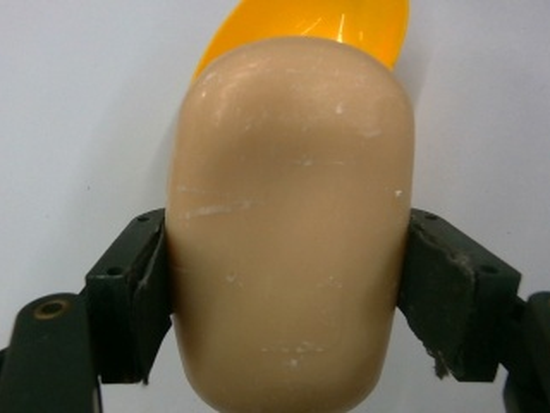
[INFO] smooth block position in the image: (293, 233)
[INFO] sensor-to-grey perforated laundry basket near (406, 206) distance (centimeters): Grey perforated laundry basket not visible.
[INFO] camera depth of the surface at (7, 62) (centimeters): 25.6
